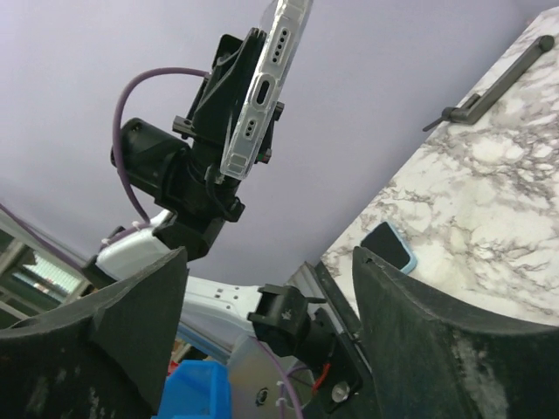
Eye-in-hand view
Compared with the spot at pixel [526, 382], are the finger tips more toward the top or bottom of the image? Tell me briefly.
The finger tips are nearer the top of the image than the spot at pixel [526, 382].
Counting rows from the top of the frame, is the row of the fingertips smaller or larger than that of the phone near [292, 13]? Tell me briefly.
The row number is larger for the fingertips.
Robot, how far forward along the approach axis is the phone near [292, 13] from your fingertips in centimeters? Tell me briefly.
3.7 centimeters or so.
